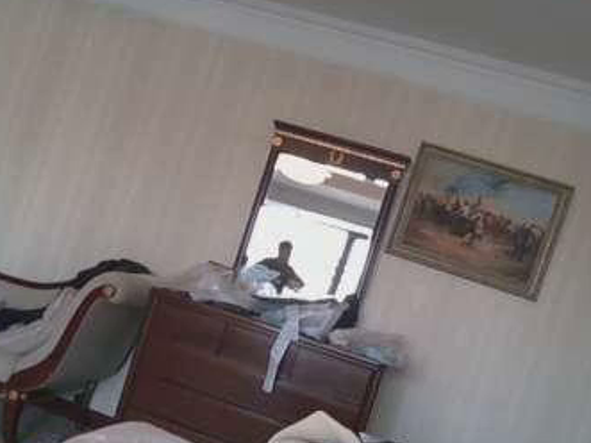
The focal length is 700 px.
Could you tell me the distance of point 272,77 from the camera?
12.944 feet

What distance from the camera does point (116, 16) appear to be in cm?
416.9

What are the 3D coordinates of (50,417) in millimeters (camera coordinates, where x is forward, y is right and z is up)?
(3770, -1341, -1073)

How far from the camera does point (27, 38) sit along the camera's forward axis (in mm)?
4258

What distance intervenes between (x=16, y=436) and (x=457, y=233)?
2.38m

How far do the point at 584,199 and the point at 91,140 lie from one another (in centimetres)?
271.3

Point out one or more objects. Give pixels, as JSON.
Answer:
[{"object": "clothes", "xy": [320, 442]}]

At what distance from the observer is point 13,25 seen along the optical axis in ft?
14.06

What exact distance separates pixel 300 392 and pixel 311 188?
1.12 metres

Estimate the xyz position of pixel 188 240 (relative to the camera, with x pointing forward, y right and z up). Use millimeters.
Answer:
(3897, -590, -110)

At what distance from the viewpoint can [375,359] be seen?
3145 mm

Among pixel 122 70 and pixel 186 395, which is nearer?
pixel 186 395

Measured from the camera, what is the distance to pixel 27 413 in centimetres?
367.0

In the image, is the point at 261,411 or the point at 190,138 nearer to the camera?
the point at 261,411

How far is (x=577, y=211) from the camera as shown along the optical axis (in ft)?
11.64

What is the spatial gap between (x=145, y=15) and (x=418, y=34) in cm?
156.4

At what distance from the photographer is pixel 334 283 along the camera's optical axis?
367.0cm

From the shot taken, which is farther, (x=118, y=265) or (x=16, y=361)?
(x=118, y=265)
